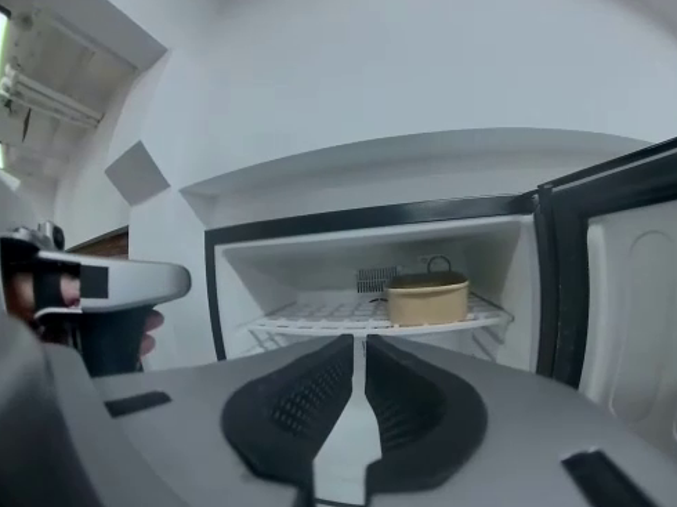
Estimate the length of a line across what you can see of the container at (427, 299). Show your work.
Actual span ≈ 9.8 cm
Edge pixels: (387, 300), (467, 295)
Apparent span = √((467 − 387)² + (300 − 295)²) = 80 px
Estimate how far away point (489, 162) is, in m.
0.632
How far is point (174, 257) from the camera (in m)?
0.596
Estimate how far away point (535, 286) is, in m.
0.176
